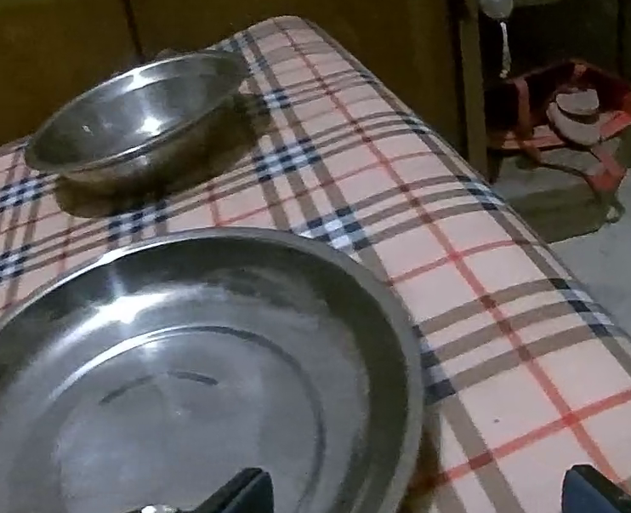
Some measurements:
### Tell me by how much the spot at <14, 234> is farther from the camera than the large steel plate @ <173, 403>. Give it in cm. Tell me briefly.
Roughly 15.8 cm farther from the camera.

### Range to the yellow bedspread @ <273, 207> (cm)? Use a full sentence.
I don't see the yellow bedspread anywhere in the frame.

### Camera distance of the spot at <33, 194> (cm)? Tell me briefly.
Depth: 41.5 cm.

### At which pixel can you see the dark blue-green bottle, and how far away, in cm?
I can't find the dark blue-green bottle in this picture.

